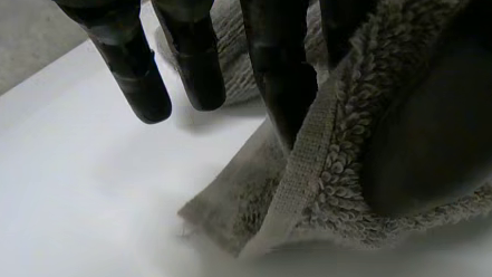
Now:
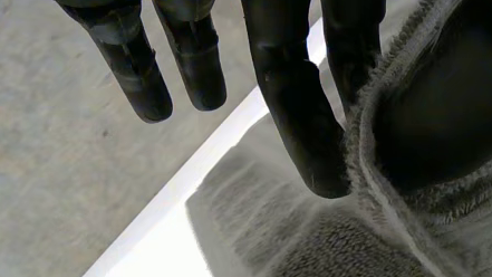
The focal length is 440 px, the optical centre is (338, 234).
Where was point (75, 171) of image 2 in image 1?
out of view
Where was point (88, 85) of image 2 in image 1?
out of view
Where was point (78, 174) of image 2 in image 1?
out of view
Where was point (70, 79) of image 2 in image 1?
out of view
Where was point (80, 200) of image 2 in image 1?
out of view
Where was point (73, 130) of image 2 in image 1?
out of view
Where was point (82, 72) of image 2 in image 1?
out of view
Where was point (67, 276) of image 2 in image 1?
out of view
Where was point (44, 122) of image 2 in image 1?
out of view
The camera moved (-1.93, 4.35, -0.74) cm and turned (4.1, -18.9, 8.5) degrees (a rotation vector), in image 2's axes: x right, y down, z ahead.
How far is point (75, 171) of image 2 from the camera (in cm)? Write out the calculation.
Match in image 1: out of view, so can't triangulate
Depth ≈ 56.7 cm
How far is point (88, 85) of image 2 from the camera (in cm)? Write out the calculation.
Match in image 1: out of view, so can't triangulate
Depth ≈ 55.4 cm
